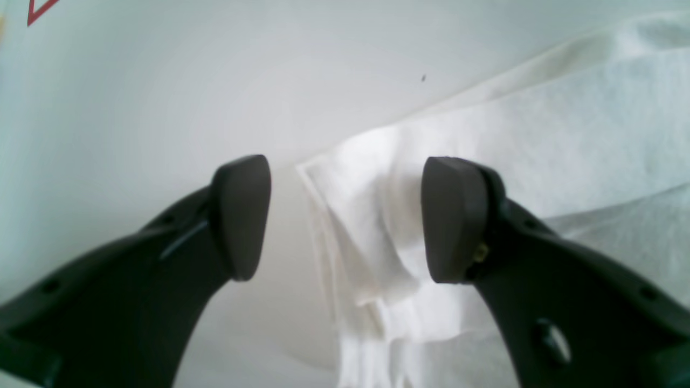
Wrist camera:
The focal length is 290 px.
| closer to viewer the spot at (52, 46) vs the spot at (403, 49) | the spot at (403, 49) |
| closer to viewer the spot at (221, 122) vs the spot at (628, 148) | the spot at (628, 148) |
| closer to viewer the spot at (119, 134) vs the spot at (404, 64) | the spot at (404, 64) |
